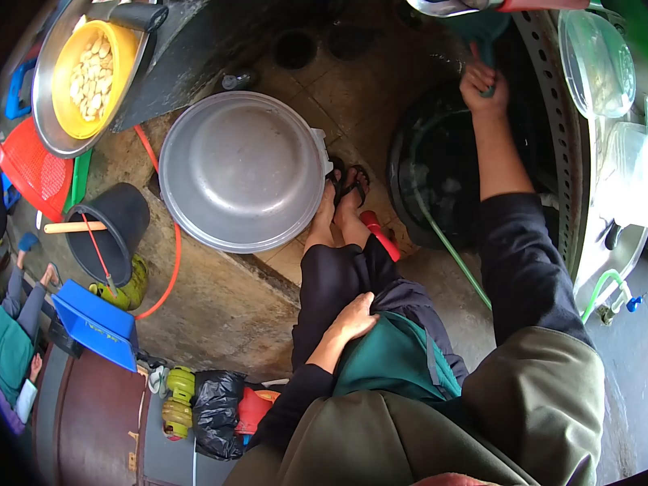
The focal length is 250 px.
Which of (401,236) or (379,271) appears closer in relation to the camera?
(379,271)

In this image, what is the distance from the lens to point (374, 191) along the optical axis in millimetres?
934

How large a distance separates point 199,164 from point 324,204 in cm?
45.6

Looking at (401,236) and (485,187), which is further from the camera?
(401,236)

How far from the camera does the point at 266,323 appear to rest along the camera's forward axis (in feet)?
3.88

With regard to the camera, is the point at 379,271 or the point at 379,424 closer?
the point at 379,424

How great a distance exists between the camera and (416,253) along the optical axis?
3.387ft

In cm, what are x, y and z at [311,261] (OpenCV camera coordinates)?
(-3.1, 4.6, 62.5)

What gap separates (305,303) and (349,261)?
0.15 metres

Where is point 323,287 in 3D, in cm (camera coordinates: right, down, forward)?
(-0.1, 10.1, 56.3)

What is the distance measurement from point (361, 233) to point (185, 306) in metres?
0.94

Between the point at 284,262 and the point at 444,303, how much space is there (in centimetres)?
68.6

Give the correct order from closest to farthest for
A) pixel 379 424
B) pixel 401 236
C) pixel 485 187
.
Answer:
pixel 379 424 < pixel 485 187 < pixel 401 236

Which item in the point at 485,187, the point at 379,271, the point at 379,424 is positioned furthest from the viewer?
the point at 379,271

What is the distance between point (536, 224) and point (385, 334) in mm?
309

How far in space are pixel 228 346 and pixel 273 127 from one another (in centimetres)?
121.5

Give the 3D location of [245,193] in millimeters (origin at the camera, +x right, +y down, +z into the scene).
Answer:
(-276, -172, 828)

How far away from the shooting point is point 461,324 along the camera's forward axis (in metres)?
0.72

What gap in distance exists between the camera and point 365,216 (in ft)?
3.10

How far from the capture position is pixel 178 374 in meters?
1.39

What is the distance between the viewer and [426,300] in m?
0.51

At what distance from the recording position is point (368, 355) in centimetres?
39.6

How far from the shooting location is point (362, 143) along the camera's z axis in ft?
2.60
